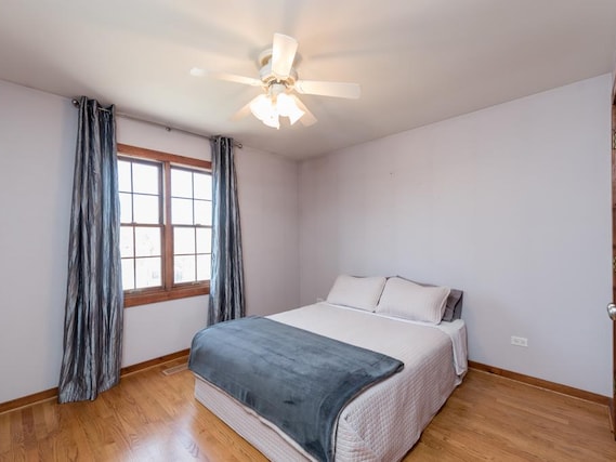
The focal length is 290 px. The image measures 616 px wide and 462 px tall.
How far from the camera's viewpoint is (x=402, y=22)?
1.70 m

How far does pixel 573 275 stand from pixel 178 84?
354 cm

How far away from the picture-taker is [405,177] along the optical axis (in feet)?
11.2

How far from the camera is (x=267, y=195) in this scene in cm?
417

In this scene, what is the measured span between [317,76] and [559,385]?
3.18m

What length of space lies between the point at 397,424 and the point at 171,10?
2.64 metres

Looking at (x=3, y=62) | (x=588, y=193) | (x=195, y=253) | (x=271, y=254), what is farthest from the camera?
(x=271, y=254)

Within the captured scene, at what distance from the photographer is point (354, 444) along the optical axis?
1387 mm

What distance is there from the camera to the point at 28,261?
7.70ft

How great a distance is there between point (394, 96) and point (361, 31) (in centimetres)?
92

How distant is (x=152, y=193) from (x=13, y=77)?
1345 millimetres

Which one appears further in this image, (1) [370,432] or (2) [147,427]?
(2) [147,427]

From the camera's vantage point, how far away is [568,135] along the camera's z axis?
2437 mm

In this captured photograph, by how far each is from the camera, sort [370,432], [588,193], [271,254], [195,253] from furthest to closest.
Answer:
[271,254], [195,253], [588,193], [370,432]

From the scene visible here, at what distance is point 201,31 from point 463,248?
2883 millimetres

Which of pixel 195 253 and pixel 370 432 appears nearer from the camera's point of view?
pixel 370 432

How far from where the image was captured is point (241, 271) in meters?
3.67

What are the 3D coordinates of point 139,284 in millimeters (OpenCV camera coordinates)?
(-1776, 557, 3043)

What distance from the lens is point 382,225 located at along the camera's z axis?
11.9ft

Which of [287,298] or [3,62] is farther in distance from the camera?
[287,298]

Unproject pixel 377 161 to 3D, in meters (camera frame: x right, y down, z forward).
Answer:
(0.86, -0.87, 3.67)

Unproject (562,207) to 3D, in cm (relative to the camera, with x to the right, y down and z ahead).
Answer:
(210, -20, 246)

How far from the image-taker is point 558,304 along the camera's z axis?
8.14 feet
